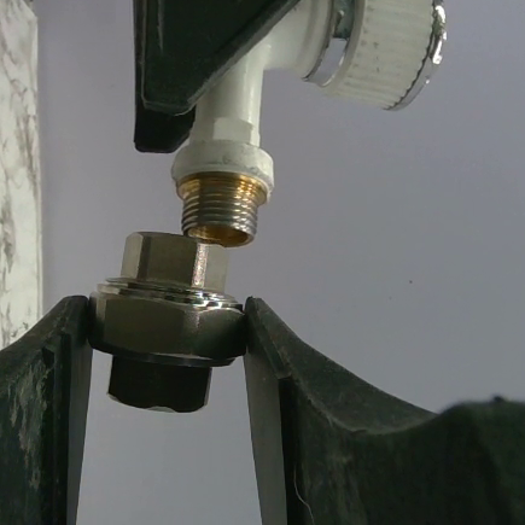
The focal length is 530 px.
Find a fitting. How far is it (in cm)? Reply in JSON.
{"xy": [167, 331], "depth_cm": 12.0}
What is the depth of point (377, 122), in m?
0.690
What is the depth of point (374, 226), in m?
0.667
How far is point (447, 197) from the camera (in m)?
0.653
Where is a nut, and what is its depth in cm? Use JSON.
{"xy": [167, 258], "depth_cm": 12.9}
